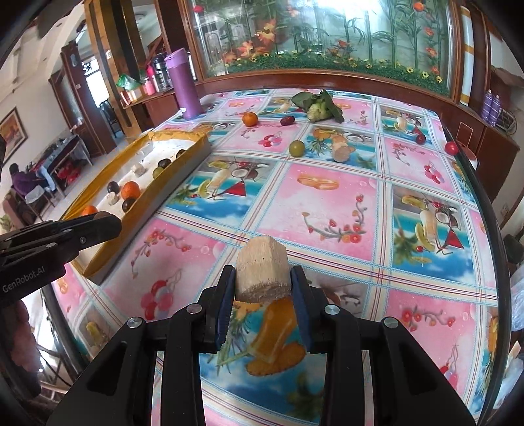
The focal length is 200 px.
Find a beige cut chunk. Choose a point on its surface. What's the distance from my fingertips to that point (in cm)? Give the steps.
Where the fingertips would meet: pixel (262, 274), depth ≈ 12.9 cm
Beige cut chunk: pixel (262, 266), depth ≈ 10.5 cm
Forward = object depth - fingertip depth = 10.5 - 12.9 = -2.4 cm
Right of the fingertips ≈ 0.0 cm
Down from the fingertips ≈ -1.1 cm
Total distance = √(forward² + right² + down²) = √((-2.4)² + 0.0² + (-1.1)²) = 2.6 cm
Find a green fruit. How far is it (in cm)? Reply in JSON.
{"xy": [297, 148], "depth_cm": 27.9}
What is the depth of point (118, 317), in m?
0.16
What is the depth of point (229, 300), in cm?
9.4
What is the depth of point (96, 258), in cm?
17.9
